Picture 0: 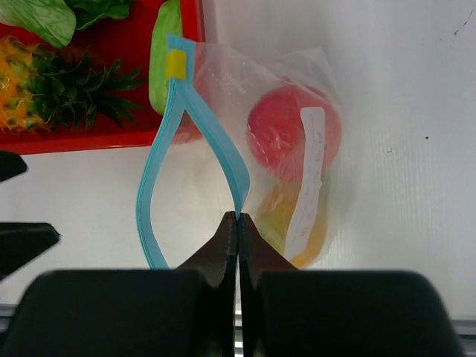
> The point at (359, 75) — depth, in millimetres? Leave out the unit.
297
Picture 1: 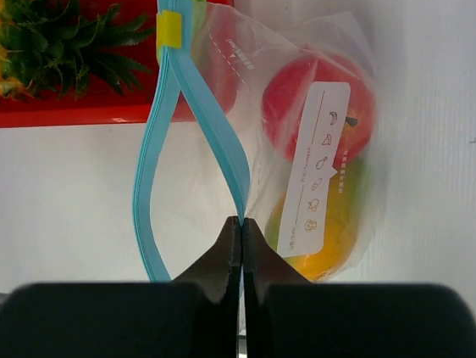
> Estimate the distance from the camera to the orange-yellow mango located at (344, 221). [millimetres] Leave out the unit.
244
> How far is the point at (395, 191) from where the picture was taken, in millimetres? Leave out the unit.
282
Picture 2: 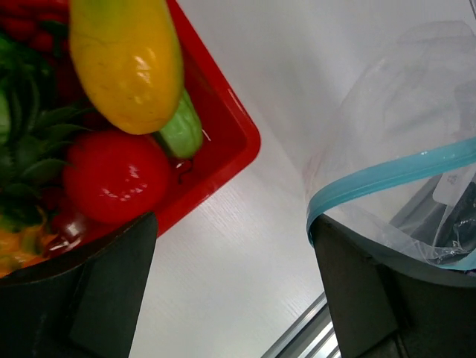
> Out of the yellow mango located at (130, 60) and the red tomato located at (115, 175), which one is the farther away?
red tomato
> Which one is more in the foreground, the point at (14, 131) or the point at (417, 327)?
point at (417, 327)
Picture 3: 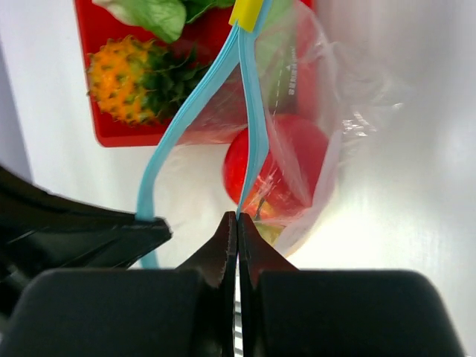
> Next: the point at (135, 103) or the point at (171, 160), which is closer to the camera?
point at (135, 103)
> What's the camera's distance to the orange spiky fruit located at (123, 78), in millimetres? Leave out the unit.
304
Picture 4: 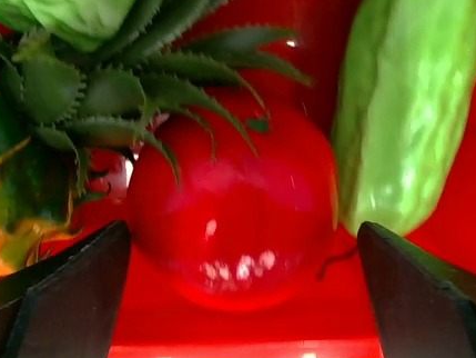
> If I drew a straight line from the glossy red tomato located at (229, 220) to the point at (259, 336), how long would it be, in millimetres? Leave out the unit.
46
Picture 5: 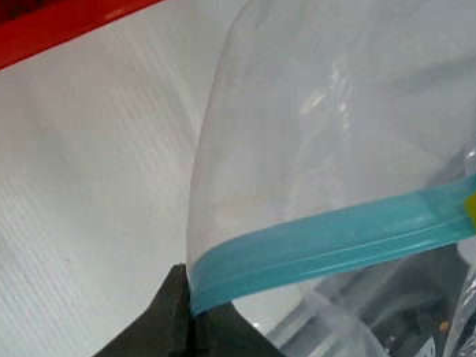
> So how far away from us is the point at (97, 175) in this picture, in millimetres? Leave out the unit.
286
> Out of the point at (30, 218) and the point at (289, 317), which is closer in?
point at (30, 218)
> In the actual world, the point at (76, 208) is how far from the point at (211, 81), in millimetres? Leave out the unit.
114
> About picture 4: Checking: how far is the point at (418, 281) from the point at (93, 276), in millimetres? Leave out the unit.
83
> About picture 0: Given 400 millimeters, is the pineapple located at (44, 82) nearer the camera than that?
Yes.
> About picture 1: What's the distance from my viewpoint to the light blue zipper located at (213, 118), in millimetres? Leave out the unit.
136
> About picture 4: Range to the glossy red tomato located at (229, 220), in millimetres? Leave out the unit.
134
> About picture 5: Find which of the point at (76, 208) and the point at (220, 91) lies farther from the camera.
point at (220, 91)
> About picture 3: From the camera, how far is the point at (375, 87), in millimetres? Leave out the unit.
270
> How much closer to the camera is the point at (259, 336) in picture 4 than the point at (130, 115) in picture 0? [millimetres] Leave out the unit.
164
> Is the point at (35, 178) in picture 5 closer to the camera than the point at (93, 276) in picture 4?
No.
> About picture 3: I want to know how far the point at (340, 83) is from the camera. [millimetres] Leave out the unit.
285
